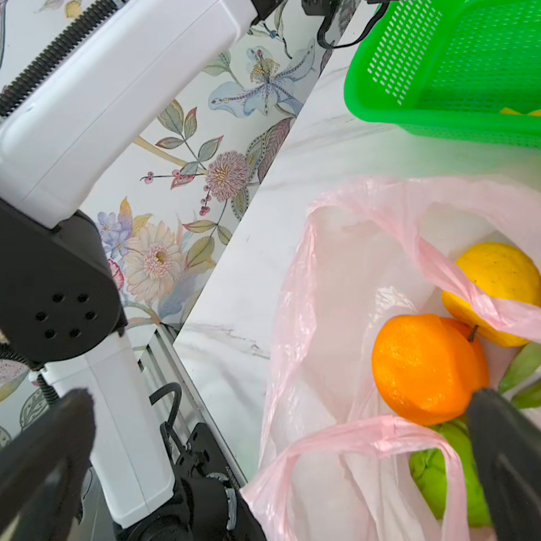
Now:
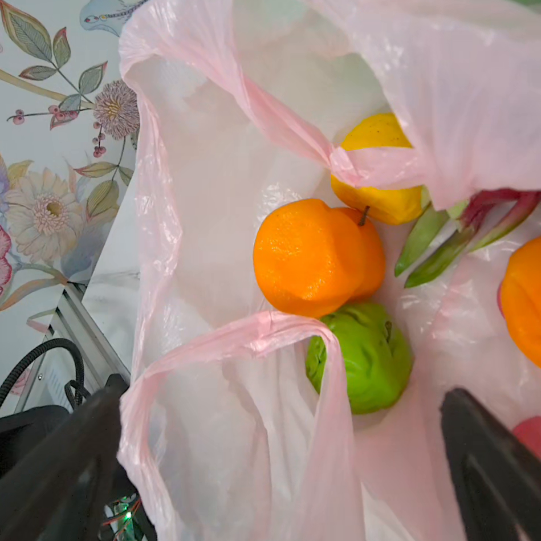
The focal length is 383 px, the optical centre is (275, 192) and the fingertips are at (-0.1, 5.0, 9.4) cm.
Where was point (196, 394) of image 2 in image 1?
[316, 477]
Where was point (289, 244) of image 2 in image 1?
[409, 354]
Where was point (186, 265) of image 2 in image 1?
[312, 353]
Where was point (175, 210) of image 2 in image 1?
[313, 307]
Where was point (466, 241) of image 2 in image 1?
out of view
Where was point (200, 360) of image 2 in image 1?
[331, 449]
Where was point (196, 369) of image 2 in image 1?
[321, 455]
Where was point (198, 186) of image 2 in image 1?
[330, 287]
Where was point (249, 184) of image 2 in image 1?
[367, 285]
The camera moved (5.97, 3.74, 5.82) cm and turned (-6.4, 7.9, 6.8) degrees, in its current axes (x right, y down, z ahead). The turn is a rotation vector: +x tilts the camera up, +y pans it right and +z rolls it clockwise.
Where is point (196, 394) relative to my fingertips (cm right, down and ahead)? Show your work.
Same point in image 1: (316, 477)
Lens distortion: small
Corrected for the turn = (316, 477) rotated by (6.4, -7.9, -6.8) degrees = (290, 410)
Shift in x = 290 − 196 = 94 px
Pixels from centre = 290 − 275 = 15 px
Depth = (focal length × move right − pixels from centre × move ahead) ÷ shift = (383 × 5.97 − 15 × 5.82) ÷ 94 = (2286.51 − 87.3) ÷ 94 = 2199.21 ÷ 94 = 23.4 cm
Right of the camera ≈ -4.8 cm
Down from the camera ≈ 11.6 cm
From the fingertips = (right, down, depth) − fingertips = (-4.8, 11.6, 23.4) − (-0.1, 5.0, 9.4) = (-4.7, 6.6, 14.0) cm
Between the fingers? no
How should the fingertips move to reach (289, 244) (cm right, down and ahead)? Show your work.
Same point in image 1: (409, 354)
Lens distortion: small
Corrected for the turn = (409, 354) rotated by (6.4, -7.9, -6.8) degrees = (363, 288)
Shift in x = 363 − 289 = 74 px
Pixels from centre = 363 − 275 = 88 px
Depth = (focal length × move right − pixels from centre × move ahead) ÷ shift = (383 × 5.97 − 88 × 5.82) ÷ 74 = (2286.51 − 512.16) ÷ 74 = 1774.35 ÷ 74 = 24.0 cm
Right of the camera ≈ 0.9 cm
Down from the camera ≈ 3.1 cm
From the fingertips = (right, down, depth) − fingertips = (0.9, 3.1, 24.0) − (-0.1, 5.0, 9.4) = (1.0, -1.9, 14.6) cm
Between the fingers? no
